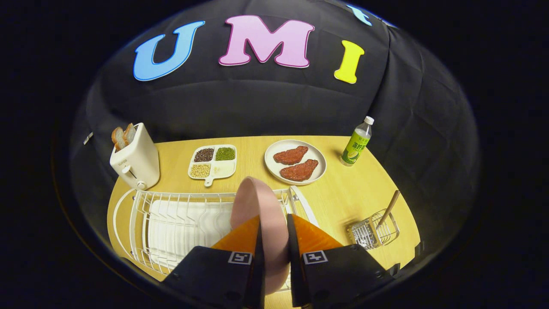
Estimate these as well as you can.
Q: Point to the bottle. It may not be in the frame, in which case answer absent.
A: [357, 143]
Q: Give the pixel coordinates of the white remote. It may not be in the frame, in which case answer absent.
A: absent
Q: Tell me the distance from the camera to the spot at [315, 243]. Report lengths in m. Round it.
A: 0.08 metres.
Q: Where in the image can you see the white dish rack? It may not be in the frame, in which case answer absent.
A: [172, 222]
